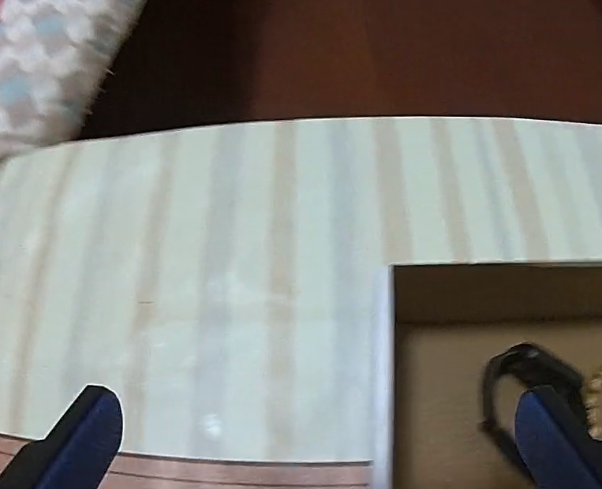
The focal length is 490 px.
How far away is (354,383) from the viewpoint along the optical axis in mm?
236

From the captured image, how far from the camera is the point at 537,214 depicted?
0.878ft

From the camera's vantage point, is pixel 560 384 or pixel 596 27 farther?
pixel 596 27

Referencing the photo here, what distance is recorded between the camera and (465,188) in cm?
28.1

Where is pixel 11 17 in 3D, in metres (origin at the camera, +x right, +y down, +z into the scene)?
(-0.307, -0.239, 0.403)

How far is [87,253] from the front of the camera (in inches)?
11.36

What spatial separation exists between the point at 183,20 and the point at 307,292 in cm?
107.8

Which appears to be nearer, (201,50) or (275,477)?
(275,477)

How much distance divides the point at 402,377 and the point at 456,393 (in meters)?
0.029

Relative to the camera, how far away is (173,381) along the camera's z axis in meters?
0.246

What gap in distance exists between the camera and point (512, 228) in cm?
26.6

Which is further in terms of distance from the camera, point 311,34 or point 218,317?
point 311,34

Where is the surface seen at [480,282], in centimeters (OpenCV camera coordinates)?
(7.8, 1.7, 19.9)

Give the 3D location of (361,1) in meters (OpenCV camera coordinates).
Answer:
(0.145, -0.596, 1.072)

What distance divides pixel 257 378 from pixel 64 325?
0.413ft

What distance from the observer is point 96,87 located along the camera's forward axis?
0.443 metres

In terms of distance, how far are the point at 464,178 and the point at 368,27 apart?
0.864 meters

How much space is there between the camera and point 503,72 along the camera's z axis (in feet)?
3.030

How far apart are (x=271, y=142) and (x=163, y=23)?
1.005m

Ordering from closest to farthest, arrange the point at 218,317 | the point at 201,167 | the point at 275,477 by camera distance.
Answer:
the point at 275,477
the point at 218,317
the point at 201,167

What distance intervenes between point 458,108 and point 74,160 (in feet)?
2.495

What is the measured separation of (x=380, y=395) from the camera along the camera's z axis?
0.164 metres

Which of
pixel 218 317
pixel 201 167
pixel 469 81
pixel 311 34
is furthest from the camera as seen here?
pixel 311 34
